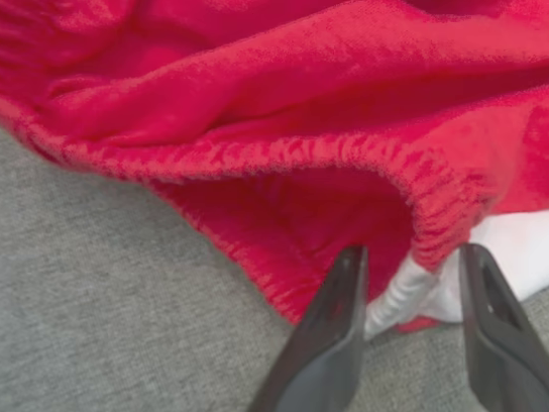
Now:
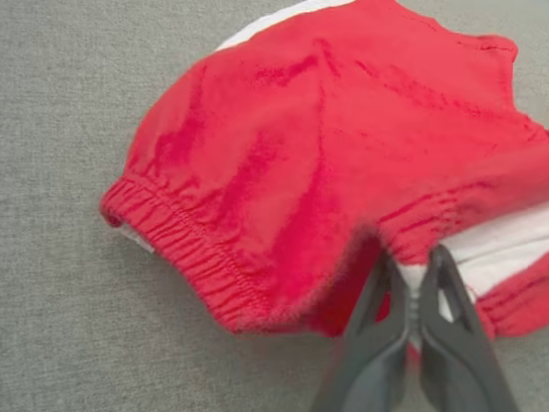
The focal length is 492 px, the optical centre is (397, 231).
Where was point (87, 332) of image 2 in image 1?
[23, 313]
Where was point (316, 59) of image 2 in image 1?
out of view
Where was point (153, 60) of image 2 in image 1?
out of view
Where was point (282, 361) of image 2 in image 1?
hidden
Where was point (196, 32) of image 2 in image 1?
out of view
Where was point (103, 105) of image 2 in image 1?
out of view
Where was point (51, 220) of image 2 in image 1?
out of view
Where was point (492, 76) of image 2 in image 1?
out of view
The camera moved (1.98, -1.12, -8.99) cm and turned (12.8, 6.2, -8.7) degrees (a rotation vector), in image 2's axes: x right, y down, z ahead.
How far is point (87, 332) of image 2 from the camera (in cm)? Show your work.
Match in image 1: (23, 313)
Lens distortion: too large to triangulate
Depth by eye ≈ 18.0 cm
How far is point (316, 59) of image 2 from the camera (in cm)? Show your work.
Match in image 1: out of view, so can't triangulate
Depth by eye ≈ 29.8 cm
